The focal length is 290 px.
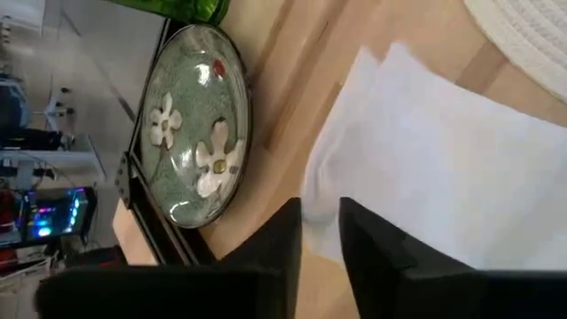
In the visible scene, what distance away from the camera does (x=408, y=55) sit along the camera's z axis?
0.581 ft

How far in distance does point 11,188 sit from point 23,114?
85.2 centimetres

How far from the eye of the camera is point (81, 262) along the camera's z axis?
2.144 meters

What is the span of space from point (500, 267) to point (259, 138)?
0.638ft

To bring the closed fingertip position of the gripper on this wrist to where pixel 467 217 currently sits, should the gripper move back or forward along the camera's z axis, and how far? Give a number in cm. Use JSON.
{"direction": "forward", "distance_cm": 4.5}

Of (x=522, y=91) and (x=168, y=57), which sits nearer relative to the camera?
(x=522, y=91)

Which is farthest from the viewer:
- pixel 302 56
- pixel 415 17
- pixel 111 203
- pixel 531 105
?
pixel 111 203

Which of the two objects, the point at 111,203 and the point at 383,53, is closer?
the point at 383,53

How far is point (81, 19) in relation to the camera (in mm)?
3211

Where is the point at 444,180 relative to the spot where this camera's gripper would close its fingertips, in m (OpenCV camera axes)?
(0.080, -0.010, 0.052)

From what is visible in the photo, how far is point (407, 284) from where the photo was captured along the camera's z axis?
0.156ft

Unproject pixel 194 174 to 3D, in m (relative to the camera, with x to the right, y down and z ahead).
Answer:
(-0.101, 0.011, 0.316)

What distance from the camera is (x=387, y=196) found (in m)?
0.183

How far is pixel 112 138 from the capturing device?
8.577 ft

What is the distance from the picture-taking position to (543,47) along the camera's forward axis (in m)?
0.136

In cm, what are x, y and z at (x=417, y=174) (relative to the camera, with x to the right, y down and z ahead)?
(7.9, 0.6, 17.1)

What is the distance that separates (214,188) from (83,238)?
354.4 centimetres

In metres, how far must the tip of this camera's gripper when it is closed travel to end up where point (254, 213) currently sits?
0.165

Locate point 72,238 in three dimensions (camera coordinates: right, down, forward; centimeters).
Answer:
(-235.5, 82.2, 312.5)

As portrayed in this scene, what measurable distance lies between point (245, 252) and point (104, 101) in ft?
10.773

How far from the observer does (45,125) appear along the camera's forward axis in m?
3.395

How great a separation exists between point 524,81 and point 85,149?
3612mm

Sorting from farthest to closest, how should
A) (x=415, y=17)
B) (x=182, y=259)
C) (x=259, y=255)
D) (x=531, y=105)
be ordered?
(x=182, y=259), (x=415, y=17), (x=531, y=105), (x=259, y=255)

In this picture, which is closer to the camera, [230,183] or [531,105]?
[531,105]

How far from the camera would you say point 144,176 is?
0.374m

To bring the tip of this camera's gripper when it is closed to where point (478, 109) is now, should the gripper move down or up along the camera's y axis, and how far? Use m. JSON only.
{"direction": "up", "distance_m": 0.048}

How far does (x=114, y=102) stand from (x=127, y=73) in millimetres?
338
